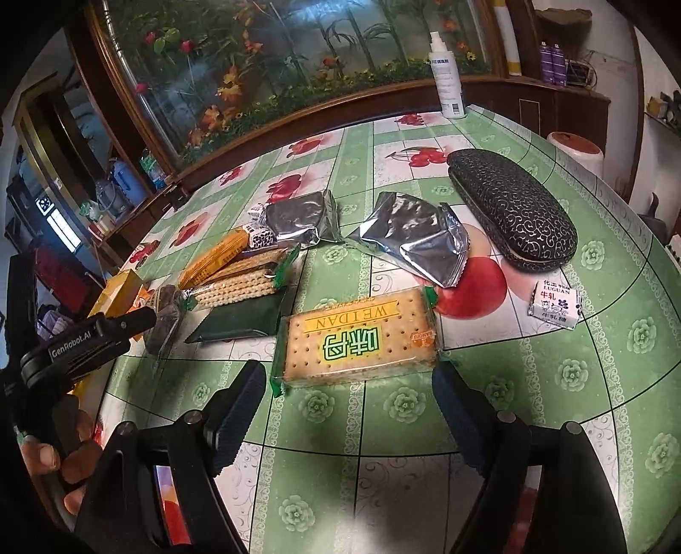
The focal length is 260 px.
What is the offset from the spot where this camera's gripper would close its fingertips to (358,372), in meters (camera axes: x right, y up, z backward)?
(0.004, -0.003, 0.000)

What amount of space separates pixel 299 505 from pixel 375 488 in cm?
4.4

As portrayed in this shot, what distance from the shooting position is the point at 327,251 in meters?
0.225

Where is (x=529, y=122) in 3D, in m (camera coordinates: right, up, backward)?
(0.836, 0.784, -0.787)

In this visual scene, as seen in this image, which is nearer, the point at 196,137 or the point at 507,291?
the point at 507,291

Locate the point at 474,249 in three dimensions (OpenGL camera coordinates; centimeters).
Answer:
(9.3, 3.2, -17.5)

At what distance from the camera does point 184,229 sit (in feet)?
1.372

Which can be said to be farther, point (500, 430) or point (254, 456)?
point (254, 456)

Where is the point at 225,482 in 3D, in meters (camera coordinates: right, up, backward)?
(-0.077, -0.119, -0.121)

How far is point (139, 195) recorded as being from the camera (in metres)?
1.201

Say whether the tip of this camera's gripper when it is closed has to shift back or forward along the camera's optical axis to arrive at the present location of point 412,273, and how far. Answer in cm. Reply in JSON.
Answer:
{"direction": "forward", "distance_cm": 5.1}

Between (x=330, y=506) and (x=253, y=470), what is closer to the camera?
(x=330, y=506)

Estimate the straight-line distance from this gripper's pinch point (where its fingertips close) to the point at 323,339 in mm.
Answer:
26

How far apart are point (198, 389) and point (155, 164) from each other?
1.586 meters

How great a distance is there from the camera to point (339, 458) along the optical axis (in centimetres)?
11.8

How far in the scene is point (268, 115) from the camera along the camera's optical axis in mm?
1004

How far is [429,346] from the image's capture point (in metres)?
0.123

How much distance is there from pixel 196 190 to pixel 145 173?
1089 mm

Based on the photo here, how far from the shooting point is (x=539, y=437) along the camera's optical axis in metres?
0.057

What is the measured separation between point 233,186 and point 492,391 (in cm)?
53.7

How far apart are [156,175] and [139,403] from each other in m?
1.563

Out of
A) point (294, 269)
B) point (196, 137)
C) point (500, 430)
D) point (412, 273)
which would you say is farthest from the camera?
point (196, 137)

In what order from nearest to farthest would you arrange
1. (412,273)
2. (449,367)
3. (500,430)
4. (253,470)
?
(500,430) < (449,367) < (253,470) < (412,273)

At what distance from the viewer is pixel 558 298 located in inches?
4.46

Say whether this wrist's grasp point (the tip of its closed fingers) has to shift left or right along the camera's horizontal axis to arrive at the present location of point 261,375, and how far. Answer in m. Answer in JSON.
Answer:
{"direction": "left", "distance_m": 0.038}

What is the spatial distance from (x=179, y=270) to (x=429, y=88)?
45.30 inches

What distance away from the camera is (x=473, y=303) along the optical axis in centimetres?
15.0
